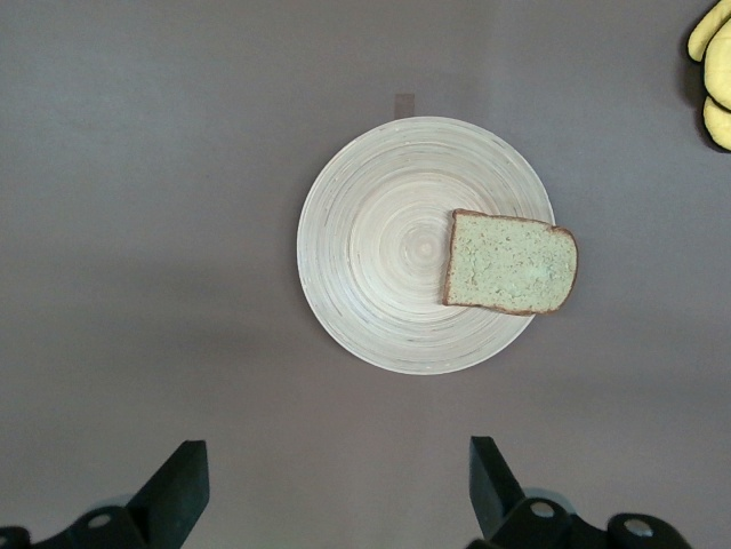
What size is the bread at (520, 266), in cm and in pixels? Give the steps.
True size ≈ 13.9 cm
Edge pixels: (450, 256), (574, 274)
Size in pixels = √((574 - 450)² + (274 - 256)²) = 125 px
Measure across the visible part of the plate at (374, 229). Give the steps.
True size ≈ 29.8 cm
Edge pixels: (394, 371), (448, 119)
Size in pixels = √((448 - 394)² + (371 - 119)²) = 258 px
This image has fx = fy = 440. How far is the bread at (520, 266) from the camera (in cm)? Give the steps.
Depth = focal length × true size / size in pixels = 440 × 13.9 / 125 = 48.9 cm
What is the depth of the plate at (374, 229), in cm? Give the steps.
Depth = focal length × true size / size in pixels = 440 × 29.8 / 258 = 50.8 cm
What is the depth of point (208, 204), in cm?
54.6
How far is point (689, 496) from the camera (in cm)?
60.0
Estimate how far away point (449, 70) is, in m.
0.521
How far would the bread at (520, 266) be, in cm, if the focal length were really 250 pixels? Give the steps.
Depth = focal length × true size / size in pixels = 250 × 13.9 / 125 = 27.8 cm
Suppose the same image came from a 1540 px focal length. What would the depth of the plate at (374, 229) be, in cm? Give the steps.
Depth = focal length × true size / size in pixels = 1540 × 29.8 / 258 = 177.9 cm
